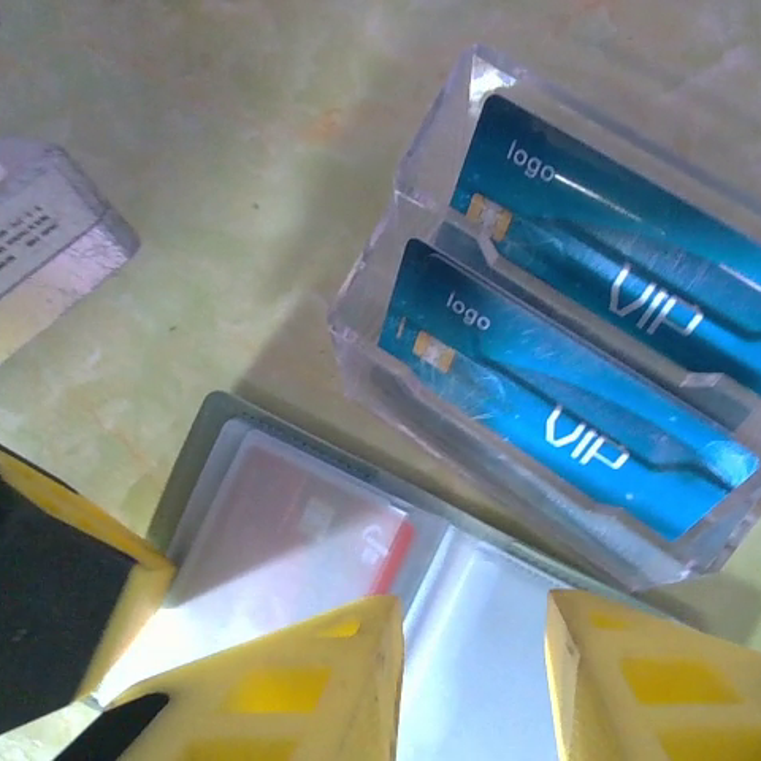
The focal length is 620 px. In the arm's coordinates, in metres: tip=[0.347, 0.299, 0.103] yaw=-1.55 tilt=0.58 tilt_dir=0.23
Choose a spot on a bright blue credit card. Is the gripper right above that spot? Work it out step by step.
Bright blue credit card: pixel (714, 300)
Going straight down, the gripper lands at: (513, 550)
Offset right in the image ~ 0.047 m
Offset up in the image ~ 0.056 m
Image right, in the arm's axes = (cos(yaw), sin(yaw)) = (cos(-1.55), sin(-1.55)) = (0.021, -1.000)
Image up, in the arm's axes = (-sin(yaw), cos(yaw)) = (1.000, 0.021)
Move = offset right * image right + offset up * image up = 0.047 * (0.021, -1.000) + 0.056 * (1.000, 0.021) = (0.057, -0.046) m
Target = tip + move = (0.347, 0.299) + (0.057, -0.046) = (0.404, 0.253) m
Distance to move = sqrt(0.057**2 + (-0.046)**2) = 0.073 m
Lined up (within 0.02 m)? 0.073 >= 0.02, so no
